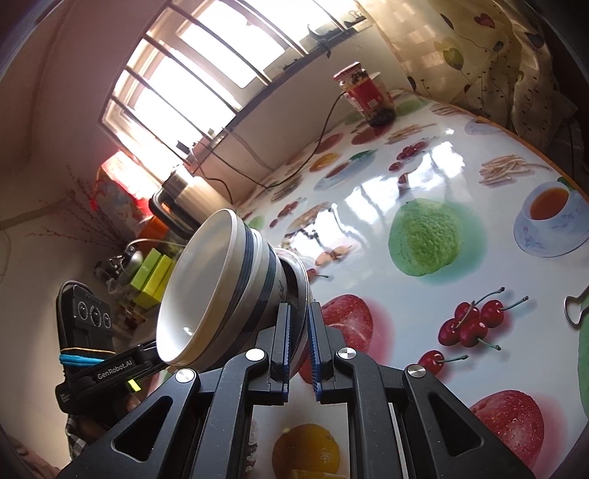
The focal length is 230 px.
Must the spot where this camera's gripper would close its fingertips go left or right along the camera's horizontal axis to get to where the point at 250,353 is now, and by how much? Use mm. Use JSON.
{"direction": "left", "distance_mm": 17}

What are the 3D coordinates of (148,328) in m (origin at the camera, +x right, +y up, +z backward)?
(-0.573, -0.305, -0.717)

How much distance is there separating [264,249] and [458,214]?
0.166 m

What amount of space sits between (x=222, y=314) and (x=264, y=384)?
42mm

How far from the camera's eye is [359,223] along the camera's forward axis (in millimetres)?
250

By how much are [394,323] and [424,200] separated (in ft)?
0.418

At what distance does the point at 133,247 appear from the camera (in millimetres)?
662

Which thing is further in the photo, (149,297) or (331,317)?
(149,297)

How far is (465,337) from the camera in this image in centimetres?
10.4

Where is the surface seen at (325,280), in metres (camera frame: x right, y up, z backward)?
(0.033, -0.031, -0.233)

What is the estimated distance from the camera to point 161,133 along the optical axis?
0.653 metres

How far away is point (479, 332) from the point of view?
0.321 feet

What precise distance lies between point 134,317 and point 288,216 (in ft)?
3.207

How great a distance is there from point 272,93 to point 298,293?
0.634 meters

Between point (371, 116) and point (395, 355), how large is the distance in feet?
1.367

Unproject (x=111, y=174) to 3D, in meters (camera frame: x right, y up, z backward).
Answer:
(-0.670, 0.276, -0.594)

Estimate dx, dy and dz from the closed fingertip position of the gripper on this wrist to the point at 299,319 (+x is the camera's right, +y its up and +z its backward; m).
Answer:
(0.002, -0.003, 0.004)

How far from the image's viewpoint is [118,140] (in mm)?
644

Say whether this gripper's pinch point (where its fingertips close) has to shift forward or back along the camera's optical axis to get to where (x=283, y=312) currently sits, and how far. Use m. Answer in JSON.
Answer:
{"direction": "back", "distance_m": 0.019}

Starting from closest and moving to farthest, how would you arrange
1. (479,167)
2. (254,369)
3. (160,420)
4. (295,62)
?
(160,420) < (254,369) < (479,167) < (295,62)

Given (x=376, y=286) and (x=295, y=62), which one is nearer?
(x=376, y=286)

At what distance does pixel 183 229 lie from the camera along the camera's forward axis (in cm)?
52.8

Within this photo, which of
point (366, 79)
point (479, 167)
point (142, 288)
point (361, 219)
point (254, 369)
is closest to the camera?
point (254, 369)

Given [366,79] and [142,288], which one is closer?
[366,79]

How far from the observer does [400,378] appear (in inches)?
2.61

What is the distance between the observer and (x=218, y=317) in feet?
0.322

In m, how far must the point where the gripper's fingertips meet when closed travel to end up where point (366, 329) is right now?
0.070
